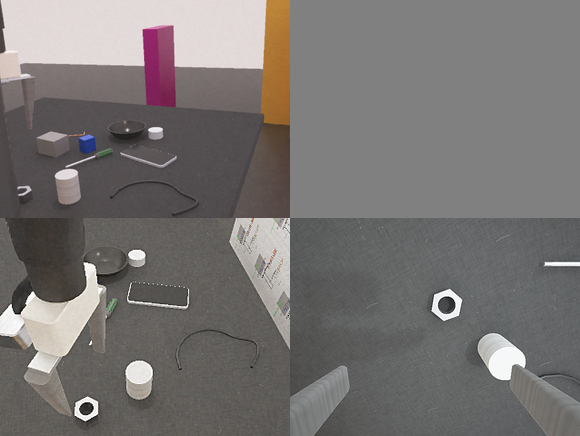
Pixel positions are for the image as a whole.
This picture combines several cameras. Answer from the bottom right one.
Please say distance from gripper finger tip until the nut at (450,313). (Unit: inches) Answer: It measures 5.6 in.
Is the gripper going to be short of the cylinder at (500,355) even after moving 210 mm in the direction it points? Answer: no
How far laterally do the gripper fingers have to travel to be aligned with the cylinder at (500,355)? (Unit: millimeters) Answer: Estimate: 86 mm to the right.
